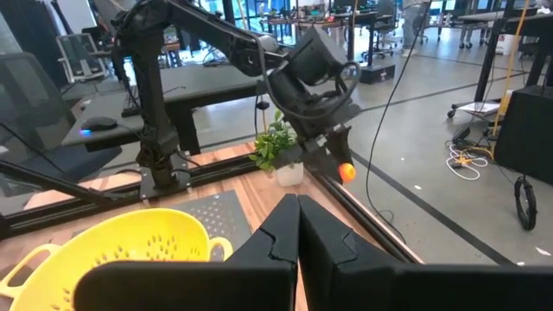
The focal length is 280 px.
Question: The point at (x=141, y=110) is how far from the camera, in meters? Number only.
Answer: 0.628

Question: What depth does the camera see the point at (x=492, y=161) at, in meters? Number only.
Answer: 2.142

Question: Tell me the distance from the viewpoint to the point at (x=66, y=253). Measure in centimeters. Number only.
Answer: 26.0

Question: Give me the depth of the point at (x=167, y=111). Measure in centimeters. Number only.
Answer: 99.6

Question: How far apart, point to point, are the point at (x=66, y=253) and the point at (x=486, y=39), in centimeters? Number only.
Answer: 692.9

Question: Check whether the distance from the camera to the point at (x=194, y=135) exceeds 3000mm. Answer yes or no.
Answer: No

